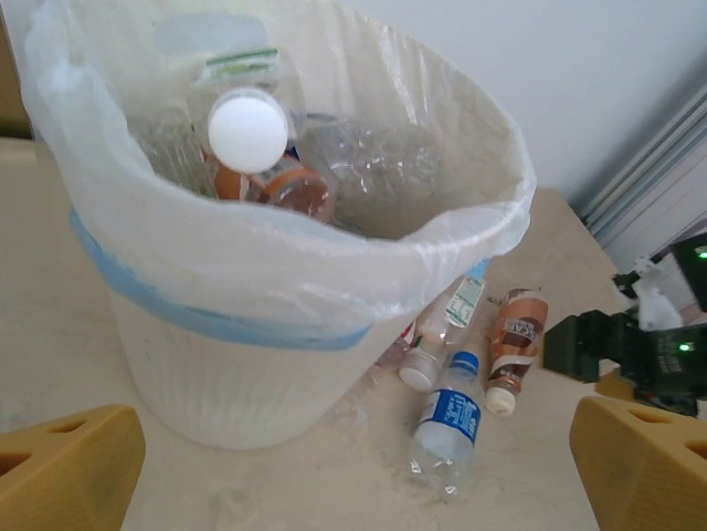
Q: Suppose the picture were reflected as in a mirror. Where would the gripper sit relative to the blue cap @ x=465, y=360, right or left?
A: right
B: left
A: A
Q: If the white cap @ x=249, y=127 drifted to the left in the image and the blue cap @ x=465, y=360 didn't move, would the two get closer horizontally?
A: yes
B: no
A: B
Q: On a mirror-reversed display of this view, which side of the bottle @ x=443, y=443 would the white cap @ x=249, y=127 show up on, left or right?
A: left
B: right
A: B
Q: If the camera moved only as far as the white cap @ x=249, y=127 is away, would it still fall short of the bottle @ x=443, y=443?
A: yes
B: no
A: A
